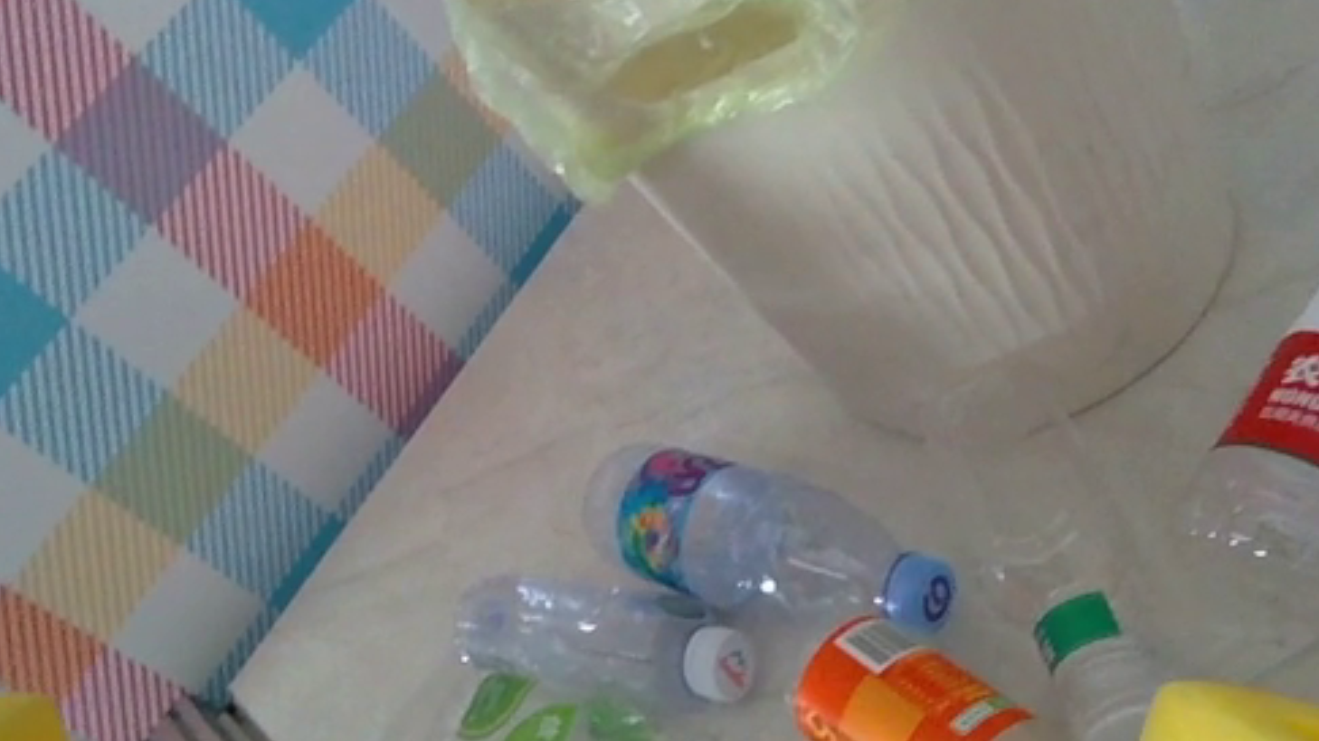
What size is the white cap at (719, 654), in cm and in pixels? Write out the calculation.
Physical size ≈ 3.3 cm
Endpoints: (719, 625), (719, 701)
Apparent size = 701 - 625 = 76 px
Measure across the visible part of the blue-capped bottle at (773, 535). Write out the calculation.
Physical size ≈ 5.9 cm
Endpoints: (758, 599), (788, 475)
Apparent size = √((788 - 758)² + (599 - 475)²) = 128 px
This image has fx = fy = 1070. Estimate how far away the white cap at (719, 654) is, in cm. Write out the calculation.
Depth = focal length × physical size / apparent size = 1070 × 3.3 / 76 = 46.5 cm
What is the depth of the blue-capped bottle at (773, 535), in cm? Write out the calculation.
Depth = focal length × physical size / apparent size = 1070 × 5.9 / 128 = 49.3 cm
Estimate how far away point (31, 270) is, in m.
0.738
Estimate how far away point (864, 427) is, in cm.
56.5
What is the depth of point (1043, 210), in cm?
41.3
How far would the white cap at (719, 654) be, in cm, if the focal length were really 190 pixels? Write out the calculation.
Depth = focal length × physical size / apparent size = 190 × 3.3 / 76 = 8.2 cm
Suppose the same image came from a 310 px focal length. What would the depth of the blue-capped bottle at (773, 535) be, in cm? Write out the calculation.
Depth = focal length × physical size / apparent size = 310 × 5.9 / 128 = 14.3 cm
